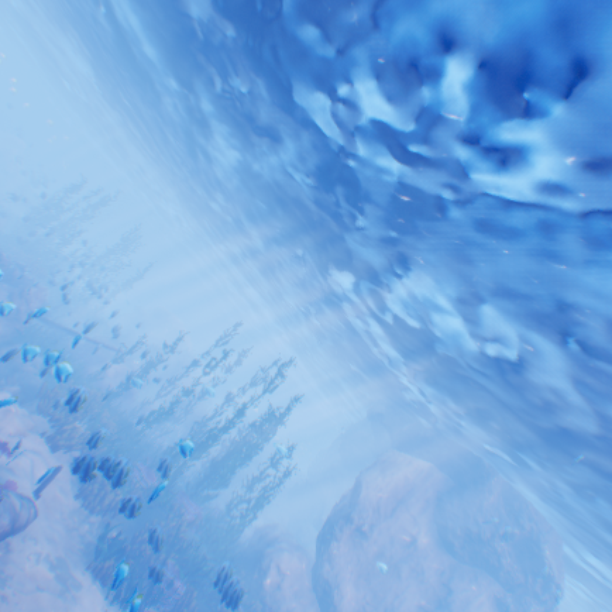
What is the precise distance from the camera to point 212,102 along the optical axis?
699 inches

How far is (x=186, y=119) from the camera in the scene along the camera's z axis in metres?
22.0

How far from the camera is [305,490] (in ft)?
130

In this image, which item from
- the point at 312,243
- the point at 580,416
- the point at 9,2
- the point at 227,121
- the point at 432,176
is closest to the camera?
the point at 432,176

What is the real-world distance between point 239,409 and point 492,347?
35.9ft

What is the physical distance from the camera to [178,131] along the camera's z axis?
24.9 meters

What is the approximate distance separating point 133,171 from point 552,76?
53.3m

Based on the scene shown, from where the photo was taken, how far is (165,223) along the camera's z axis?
214 feet

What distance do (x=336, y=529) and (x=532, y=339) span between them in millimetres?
13595

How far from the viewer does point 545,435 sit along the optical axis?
16.2 m

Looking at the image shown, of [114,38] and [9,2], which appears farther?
[9,2]

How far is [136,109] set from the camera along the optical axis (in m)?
29.0

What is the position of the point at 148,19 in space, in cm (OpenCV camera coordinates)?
(-611, -1120, 1661)

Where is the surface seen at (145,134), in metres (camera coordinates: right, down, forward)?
(-11.69, -12.67, 32.22)

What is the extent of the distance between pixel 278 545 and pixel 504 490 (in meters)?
11.8

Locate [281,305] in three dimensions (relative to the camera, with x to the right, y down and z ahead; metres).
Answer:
(-2.06, -0.28, 38.89)

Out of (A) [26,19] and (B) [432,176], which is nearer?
(B) [432,176]

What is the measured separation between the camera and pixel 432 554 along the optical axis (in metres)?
22.5

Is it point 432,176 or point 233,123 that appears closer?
point 432,176

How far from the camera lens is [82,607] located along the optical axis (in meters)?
12.3

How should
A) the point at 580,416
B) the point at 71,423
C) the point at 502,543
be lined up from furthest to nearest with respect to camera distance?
1. the point at 502,543
2. the point at 71,423
3. the point at 580,416

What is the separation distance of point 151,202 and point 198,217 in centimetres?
2363

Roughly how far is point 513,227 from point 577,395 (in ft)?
19.6
